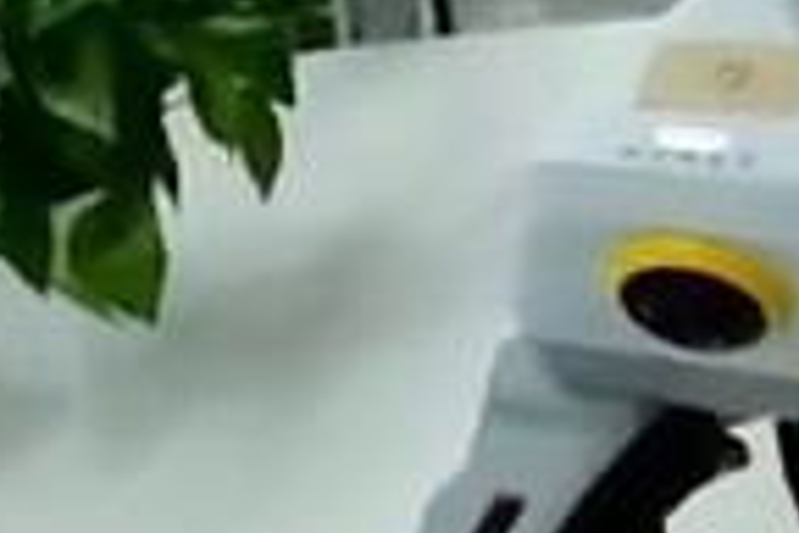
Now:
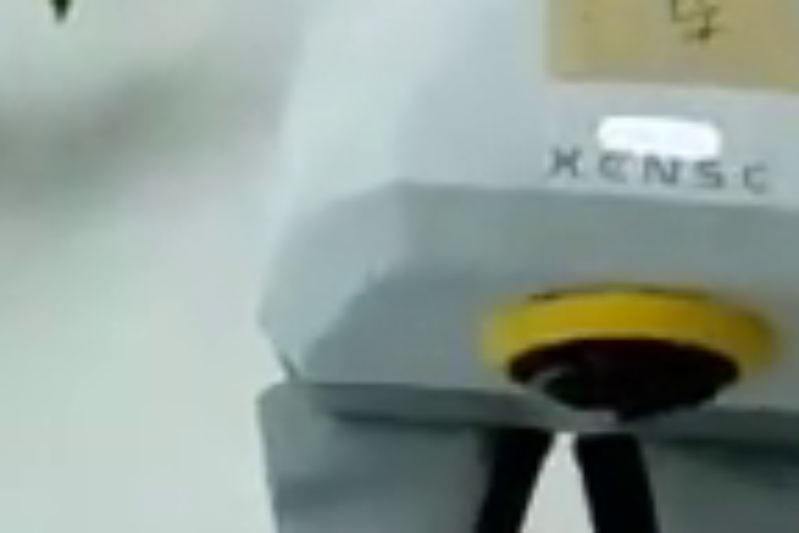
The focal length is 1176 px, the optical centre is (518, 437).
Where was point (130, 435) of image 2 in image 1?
out of view
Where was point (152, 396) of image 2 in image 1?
out of view
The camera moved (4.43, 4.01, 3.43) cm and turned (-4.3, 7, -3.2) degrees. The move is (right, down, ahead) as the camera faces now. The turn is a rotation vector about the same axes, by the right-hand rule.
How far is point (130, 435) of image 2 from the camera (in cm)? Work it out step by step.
Same point in image 1: out of view, so can't triangulate
Depth ≈ 43.0 cm
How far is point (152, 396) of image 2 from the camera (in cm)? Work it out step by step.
Same point in image 1: out of view, so can't triangulate
Depth ≈ 45.3 cm
